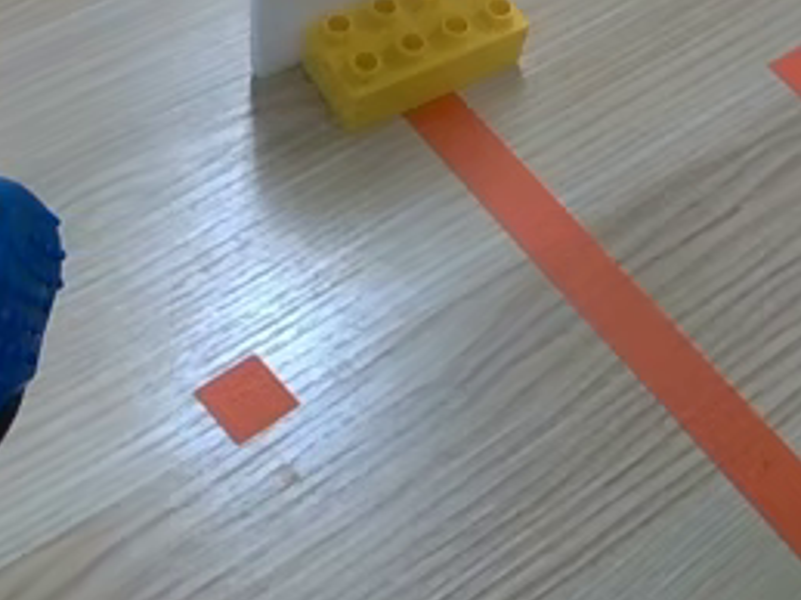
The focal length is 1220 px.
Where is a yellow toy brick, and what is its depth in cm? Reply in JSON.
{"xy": [391, 51], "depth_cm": 37.1}
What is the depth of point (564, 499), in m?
0.31
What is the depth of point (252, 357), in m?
0.33
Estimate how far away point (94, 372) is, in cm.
32.4
